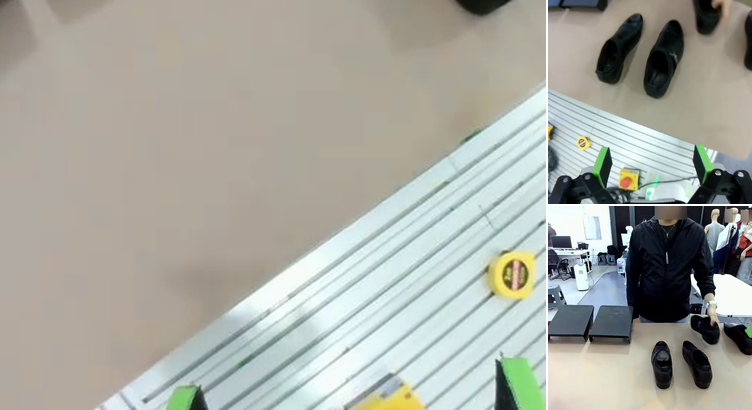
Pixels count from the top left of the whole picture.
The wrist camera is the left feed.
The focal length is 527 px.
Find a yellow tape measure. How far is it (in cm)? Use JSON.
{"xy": [511, 273], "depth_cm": 64.2}
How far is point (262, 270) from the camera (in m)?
0.450
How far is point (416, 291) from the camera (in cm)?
62.9
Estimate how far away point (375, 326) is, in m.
0.615
